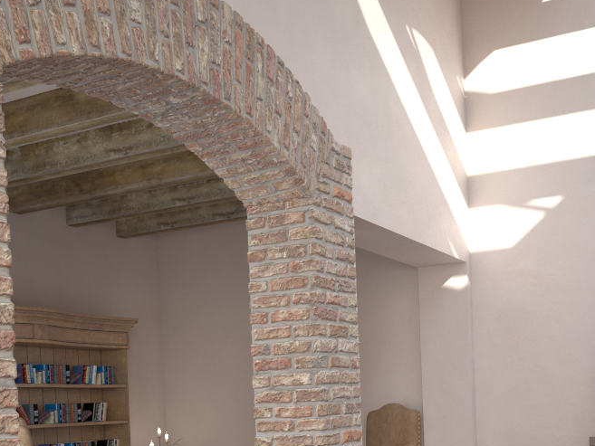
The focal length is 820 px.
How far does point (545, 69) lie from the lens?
6.05 m

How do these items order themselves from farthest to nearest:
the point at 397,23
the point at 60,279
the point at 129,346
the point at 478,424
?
the point at 129,346 > the point at 60,279 > the point at 478,424 > the point at 397,23

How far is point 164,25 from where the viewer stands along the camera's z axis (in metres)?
3.31

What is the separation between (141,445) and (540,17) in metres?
4.57

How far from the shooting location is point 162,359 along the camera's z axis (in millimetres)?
7383

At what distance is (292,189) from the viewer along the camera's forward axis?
13.5 feet

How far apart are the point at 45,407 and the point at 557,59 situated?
4.42 meters

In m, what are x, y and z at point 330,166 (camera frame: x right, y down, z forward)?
(0.17, -0.27, 4.31)

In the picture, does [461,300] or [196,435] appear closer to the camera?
[461,300]

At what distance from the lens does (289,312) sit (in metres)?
4.06

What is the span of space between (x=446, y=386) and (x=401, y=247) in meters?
1.21

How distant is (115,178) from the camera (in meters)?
5.79

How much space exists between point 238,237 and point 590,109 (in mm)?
2990

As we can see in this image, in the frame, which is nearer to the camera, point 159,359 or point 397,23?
point 397,23

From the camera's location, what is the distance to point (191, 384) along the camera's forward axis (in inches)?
283

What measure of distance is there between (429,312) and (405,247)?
879 millimetres

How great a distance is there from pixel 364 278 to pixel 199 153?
2.77 meters

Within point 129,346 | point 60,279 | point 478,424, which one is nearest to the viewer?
point 478,424

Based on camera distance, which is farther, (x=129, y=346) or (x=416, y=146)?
(x=129, y=346)

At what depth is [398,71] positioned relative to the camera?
5268 millimetres

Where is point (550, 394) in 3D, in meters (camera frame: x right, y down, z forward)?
(1.77, 1.17, 5.57)

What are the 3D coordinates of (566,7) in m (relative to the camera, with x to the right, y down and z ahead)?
(1.87, -1.46, 6.05)

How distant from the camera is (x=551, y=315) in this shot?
5.68m
